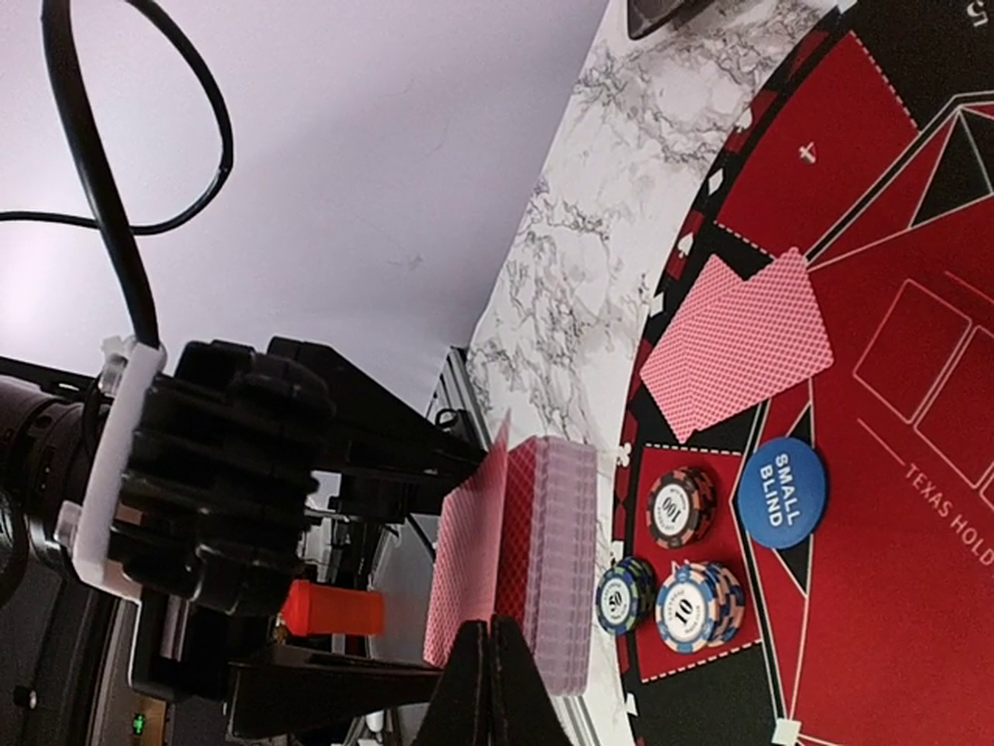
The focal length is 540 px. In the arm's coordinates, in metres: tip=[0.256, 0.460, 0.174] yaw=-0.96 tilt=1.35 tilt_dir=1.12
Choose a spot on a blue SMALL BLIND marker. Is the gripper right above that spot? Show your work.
Blue SMALL BLIND marker: at (781, 485)
Where the gripper would land: (876, 600)
Error right in the picture ≈ -0.031 m
Error up in the picture ≈ 0.059 m
Picture right, in the arm's axes = (cos(yaw), sin(yaw)) = (cos(-0.96), sin(-0.96)) = (0.574, -0.819)
Picture up, in the arm's axes = (-sin(yaw), cos(yaw)) = (0.819, 0.574)
Move = error right · picture right + error up · picture up = -0.031 · (0.574, -0.819) + 0.059 · (0.819, 0.574) = (0.031, 0.059) m
New position = tip + move = (0.256, 0.460) + (0.031, 0.059) = (0.287, 0.519) m
Distance to move = √(0.031² + 0.059²) = 0.067 m
Lined up (within 0.02 m)? 0.067 ≥ 0.02, so no
